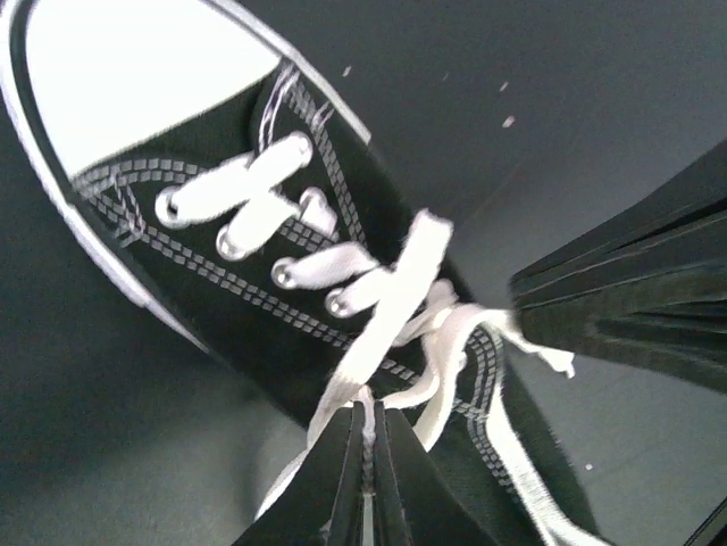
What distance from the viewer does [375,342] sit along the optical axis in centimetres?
10.2

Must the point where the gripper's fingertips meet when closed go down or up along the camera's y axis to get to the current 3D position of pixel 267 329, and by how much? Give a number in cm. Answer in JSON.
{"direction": "up", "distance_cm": 1.8}

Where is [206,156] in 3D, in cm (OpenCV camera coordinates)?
(-4.2, -3.2, 11.8)

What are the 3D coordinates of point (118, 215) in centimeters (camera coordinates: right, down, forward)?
(-6.3, -1.6, 11.2)

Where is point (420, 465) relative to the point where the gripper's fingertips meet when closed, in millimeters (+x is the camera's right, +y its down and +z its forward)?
(8, -5, -31)

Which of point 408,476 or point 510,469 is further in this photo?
point 510,469

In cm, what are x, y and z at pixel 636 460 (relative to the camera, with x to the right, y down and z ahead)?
(13.1, 8.8, 21.2)

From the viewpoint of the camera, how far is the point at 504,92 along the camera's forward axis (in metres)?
0.208

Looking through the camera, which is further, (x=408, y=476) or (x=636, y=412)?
(x=636, y=412)

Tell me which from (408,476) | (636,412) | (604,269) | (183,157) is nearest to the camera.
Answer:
(408,476)

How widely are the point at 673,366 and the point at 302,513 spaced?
9.2 centimetres

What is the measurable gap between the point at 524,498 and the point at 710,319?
0.077m

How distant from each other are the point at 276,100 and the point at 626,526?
0.776 feet

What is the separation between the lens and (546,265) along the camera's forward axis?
103 mm

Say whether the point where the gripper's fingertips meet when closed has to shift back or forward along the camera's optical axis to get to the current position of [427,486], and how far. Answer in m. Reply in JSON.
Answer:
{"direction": "back", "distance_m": 0.036}

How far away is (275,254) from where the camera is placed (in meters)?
0.119

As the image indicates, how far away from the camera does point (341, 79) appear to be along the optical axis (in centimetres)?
17.8

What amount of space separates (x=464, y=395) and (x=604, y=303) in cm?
5.3

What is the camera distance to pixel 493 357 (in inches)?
5.01

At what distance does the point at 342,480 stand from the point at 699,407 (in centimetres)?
25.1

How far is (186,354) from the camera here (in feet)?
0.479

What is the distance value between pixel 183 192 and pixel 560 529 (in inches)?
5.79

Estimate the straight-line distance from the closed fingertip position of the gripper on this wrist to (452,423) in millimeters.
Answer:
50

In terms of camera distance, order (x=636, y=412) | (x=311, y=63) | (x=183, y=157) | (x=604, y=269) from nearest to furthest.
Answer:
1. (x=604, y=269)
2. (x=183, y=157)
3. (x=311, y=63)
4. (x=636, y=412)

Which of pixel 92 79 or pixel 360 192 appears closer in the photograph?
pixel 92 79

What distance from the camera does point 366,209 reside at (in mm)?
146

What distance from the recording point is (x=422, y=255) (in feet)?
0.348
